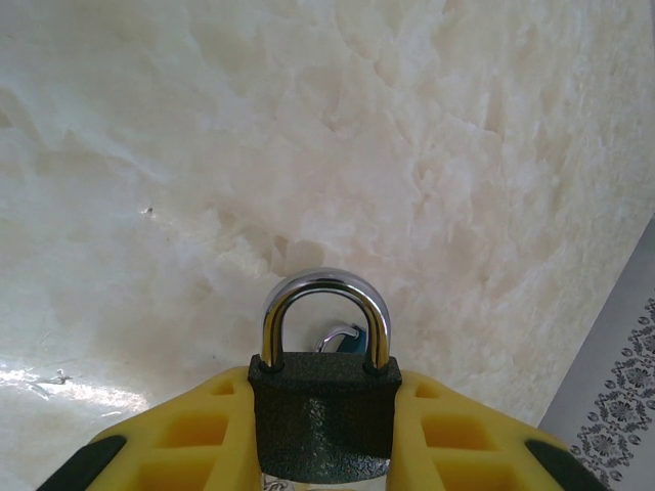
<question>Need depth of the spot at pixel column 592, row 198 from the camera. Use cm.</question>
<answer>47.7</answer>
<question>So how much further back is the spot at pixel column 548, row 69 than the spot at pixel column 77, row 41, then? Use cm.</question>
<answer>19.1</answer>
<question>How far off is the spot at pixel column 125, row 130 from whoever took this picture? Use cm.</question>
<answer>16.0</answer>
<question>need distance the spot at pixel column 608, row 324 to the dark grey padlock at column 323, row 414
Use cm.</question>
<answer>77.1</answer>
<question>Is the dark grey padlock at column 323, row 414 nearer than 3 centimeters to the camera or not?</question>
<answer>No</answer>
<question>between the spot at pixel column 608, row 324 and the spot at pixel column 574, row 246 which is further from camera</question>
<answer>spot at pixel column 608, row 324</answer>
